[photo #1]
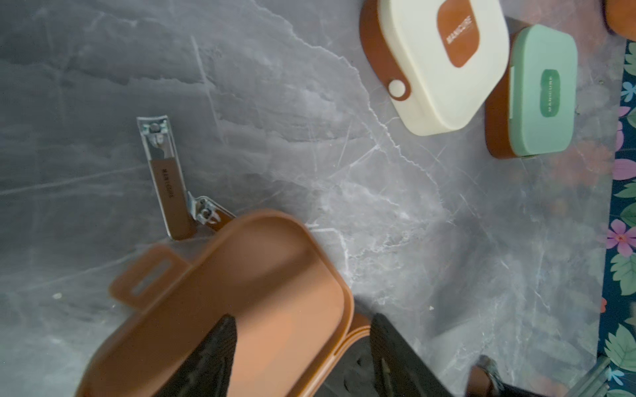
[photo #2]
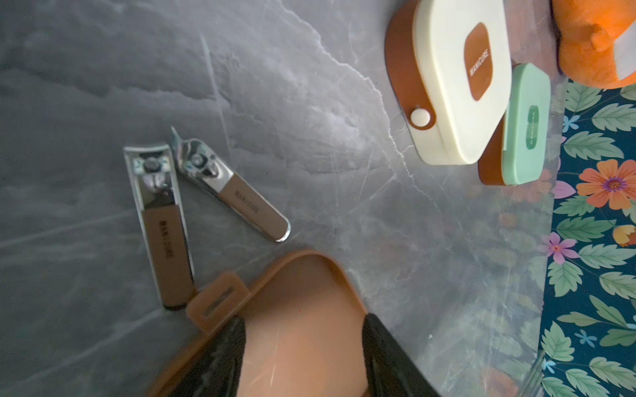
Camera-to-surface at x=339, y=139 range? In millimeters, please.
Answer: 118 mm
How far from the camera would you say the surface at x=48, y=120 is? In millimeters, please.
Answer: 62 mm
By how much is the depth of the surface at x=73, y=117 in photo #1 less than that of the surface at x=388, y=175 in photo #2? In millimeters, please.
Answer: 46 mm
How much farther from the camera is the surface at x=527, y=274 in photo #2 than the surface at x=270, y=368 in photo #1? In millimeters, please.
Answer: 227 mm
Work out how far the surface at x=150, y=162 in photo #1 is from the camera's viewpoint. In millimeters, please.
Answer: 102 mm
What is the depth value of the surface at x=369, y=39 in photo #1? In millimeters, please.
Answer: 146 mm
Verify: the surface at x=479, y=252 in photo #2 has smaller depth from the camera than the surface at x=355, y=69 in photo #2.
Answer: nope
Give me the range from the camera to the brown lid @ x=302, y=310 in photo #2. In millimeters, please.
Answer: 111 mm
